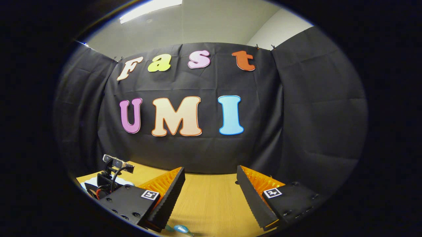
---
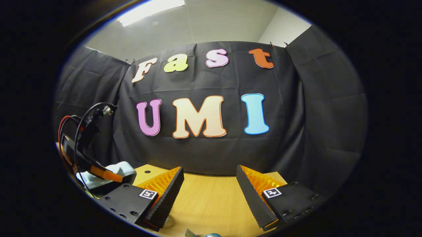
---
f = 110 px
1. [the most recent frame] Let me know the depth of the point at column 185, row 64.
32.2 in
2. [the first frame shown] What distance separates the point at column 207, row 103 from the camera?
31.7 in
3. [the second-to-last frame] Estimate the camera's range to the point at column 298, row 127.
24.0 in
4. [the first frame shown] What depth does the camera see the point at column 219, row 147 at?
31.0 in
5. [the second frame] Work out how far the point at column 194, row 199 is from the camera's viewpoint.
17.2 in
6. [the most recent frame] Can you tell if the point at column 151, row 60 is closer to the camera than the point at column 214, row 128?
nope
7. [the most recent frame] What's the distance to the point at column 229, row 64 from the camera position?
31.1 in
